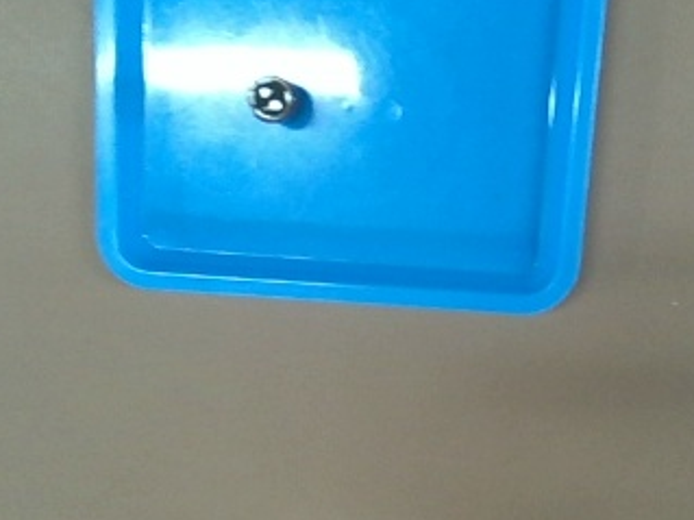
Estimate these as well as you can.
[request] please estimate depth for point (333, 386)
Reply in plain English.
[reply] The range from the camera to point (333, 386) is 62.5 centimetres.
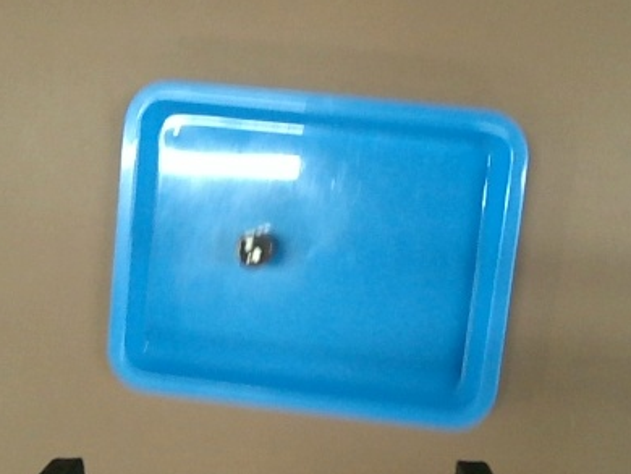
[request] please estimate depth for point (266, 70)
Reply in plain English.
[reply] The range from the camera to point (266, 70) is 54.2 centimetres.
